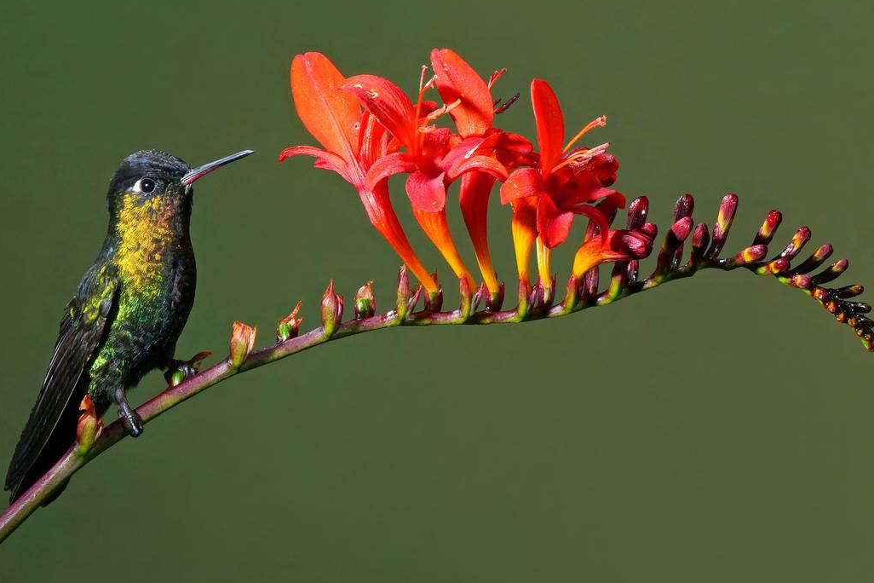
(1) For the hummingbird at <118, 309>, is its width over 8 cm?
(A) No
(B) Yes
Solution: A
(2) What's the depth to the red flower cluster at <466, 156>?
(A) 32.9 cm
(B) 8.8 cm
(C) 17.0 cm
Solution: A
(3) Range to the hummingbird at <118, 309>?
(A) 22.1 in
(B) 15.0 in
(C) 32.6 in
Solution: B
